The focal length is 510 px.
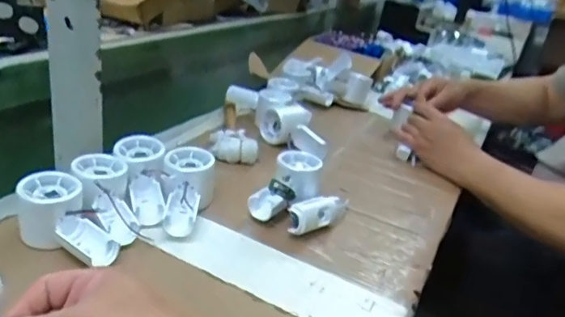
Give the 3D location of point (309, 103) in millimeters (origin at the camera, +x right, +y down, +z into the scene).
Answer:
(53, -108, 1001)

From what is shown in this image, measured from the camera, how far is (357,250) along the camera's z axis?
58.2 centimetres

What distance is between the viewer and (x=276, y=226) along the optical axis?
59.2 centimetres

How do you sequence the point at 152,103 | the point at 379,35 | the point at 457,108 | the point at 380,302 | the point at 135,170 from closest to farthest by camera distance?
the point at 380,302, the point at 135,170, the point at 457,108, the point at 379,35, the point at 152,103

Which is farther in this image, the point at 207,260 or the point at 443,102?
the point at 443,102

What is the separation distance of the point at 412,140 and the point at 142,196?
1.493ft

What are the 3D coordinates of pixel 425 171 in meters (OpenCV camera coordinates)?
(0.229, 0.021, 0.815)

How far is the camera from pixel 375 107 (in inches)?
42.00

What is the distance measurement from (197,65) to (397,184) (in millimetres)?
860

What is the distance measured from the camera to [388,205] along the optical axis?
2.286ft

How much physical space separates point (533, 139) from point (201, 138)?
170.7 cm

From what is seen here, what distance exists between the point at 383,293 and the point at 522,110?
28.80 inches

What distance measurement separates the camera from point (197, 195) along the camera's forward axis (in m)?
0.575

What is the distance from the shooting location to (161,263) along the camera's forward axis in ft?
1.682

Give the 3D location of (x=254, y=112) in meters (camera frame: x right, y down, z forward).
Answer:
(-0.049, -0.082, 0.889)

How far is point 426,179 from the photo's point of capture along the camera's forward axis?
0.802m

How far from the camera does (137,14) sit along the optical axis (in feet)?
4.463

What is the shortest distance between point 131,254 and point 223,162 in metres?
0.236

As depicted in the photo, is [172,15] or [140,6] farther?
[172,15]

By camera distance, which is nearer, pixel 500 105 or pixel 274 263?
pixel 274 263

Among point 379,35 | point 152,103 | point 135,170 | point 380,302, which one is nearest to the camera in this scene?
point 380,302

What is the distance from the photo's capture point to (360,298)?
0.506 metres

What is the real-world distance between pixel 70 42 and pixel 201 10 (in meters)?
1.185
